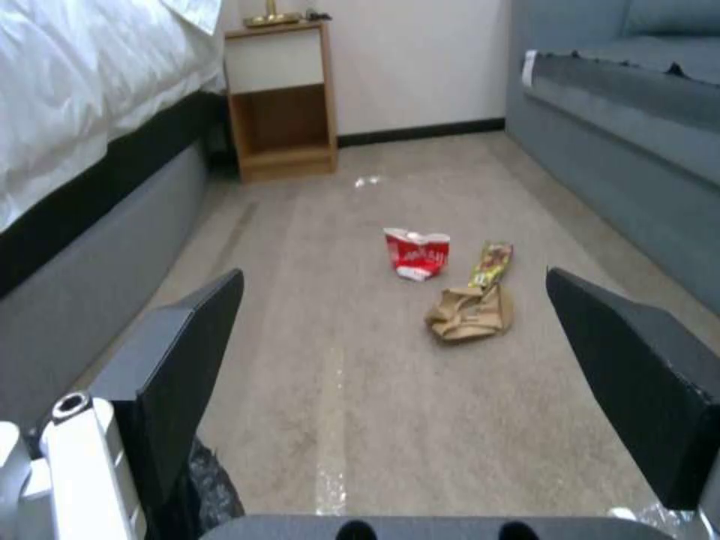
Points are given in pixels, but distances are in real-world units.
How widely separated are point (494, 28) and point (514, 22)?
0.111 meters

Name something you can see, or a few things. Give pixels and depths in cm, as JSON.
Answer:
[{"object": "red-and-white carton", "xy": [418, 253], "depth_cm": 88.7}, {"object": "gold-brown wrapper", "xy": [492, 264], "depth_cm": 87.3}]

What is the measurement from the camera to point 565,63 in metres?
1.119

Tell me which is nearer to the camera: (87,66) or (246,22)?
(87,66)

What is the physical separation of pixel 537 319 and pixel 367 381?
1.193 ft

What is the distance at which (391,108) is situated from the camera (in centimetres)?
177.6

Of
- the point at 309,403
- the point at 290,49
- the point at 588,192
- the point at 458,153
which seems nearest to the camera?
the point at 309,403

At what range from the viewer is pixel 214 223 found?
4.143ft

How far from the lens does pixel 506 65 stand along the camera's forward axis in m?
1.711

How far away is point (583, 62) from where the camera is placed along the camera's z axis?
1.037 meters

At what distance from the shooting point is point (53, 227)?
2.190 feet

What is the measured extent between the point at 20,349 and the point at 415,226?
905 millimetres

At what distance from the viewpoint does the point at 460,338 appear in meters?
0.684

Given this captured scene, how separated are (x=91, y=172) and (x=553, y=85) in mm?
1310

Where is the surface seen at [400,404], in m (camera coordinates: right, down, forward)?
(0.065, 0.165, 0.610)

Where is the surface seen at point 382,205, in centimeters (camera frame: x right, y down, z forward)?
(7.1, -17.2, 125.0)

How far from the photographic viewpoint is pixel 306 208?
1287mm

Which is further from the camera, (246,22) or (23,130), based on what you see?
(246,22)
